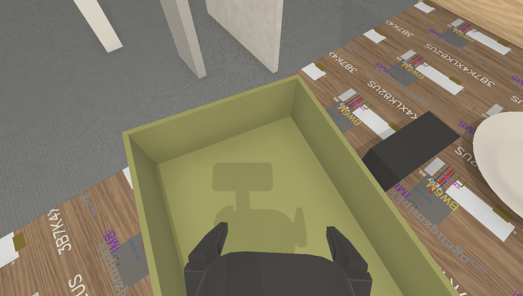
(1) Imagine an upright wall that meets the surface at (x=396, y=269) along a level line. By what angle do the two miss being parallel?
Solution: 0°
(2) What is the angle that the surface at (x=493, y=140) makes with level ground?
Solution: 23°
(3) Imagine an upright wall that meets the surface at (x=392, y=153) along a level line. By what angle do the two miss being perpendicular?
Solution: 0°
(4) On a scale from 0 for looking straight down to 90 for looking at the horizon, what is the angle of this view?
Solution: 30°
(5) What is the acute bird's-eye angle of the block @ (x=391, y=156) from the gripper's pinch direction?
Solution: 35°
